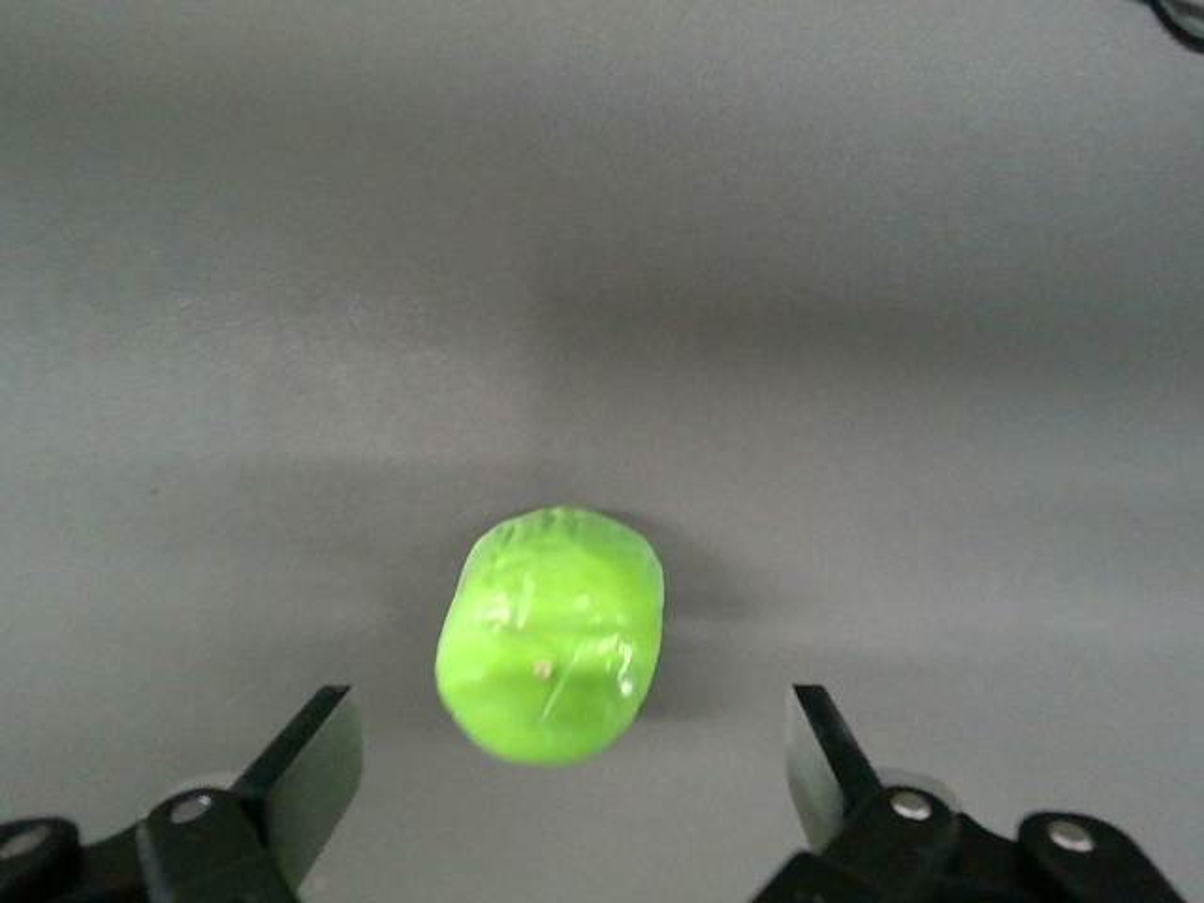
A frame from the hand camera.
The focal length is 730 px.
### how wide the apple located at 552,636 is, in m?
0.061

